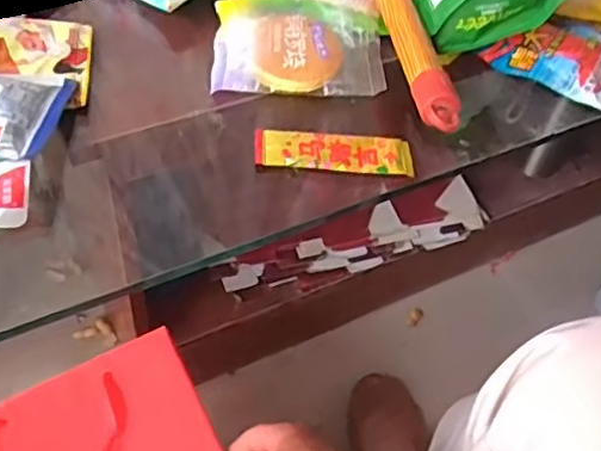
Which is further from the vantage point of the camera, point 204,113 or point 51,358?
point 51,358

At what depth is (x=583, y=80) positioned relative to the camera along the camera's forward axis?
0.548 meters

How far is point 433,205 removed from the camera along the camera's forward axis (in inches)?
36.05

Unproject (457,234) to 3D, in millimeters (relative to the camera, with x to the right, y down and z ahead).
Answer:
(206, 12, 901)

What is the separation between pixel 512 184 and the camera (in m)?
1.026

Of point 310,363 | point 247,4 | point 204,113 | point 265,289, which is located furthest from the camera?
point 310,363

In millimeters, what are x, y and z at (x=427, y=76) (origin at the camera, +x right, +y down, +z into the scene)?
(85, -99, 460)

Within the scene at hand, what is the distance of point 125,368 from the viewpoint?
0.500m

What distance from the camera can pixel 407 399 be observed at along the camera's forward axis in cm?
87.8

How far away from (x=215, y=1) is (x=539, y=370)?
377mm

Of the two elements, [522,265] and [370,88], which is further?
[522,265]

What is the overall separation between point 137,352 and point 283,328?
0.341m

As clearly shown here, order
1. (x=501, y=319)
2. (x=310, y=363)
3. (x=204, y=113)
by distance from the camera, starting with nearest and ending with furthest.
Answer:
(x=204, y=113), (x=310, y=363), (x=501, y=319)

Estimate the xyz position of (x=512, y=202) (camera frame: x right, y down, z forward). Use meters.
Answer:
(0.314, -0.034, 1.022)

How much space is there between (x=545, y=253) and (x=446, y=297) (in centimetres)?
19.7

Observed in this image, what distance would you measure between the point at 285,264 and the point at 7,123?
469 millimetres

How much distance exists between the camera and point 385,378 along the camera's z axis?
0.883 metres

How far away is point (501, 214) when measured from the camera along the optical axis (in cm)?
101.7

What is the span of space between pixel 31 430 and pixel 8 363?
42.0cm

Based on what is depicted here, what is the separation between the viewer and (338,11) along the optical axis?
0.551 meters

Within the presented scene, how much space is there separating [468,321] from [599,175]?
11.74 inches

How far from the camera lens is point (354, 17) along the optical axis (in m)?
0.548
